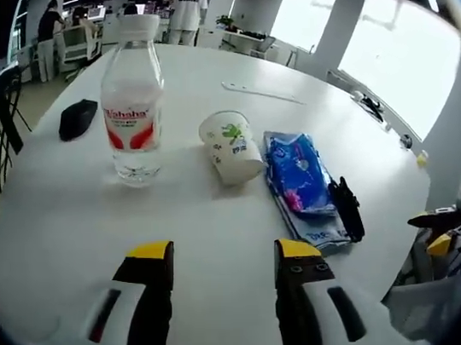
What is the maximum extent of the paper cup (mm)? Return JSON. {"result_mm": 96}
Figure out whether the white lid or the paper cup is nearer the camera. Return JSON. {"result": "white lid"}
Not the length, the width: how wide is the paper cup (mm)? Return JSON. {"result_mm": 57}
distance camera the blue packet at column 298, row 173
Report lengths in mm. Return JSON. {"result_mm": 246}
